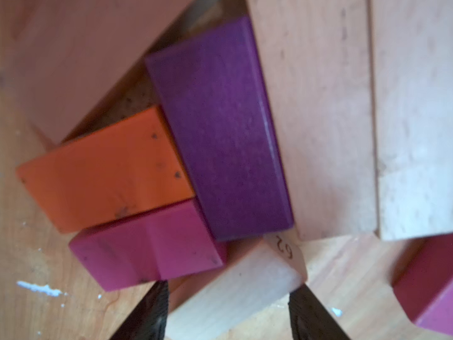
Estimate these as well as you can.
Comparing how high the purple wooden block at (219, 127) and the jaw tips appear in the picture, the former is higher.
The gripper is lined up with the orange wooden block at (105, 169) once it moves 1.7 in left and 2.2 in up.
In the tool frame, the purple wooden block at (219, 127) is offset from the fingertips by 0.2 in left, 2.8 in up and 0.1 in back.
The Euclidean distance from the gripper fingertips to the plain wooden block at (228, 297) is 0.4 in.
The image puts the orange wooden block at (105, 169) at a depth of 2.8 in.
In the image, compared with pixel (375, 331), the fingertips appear higher.
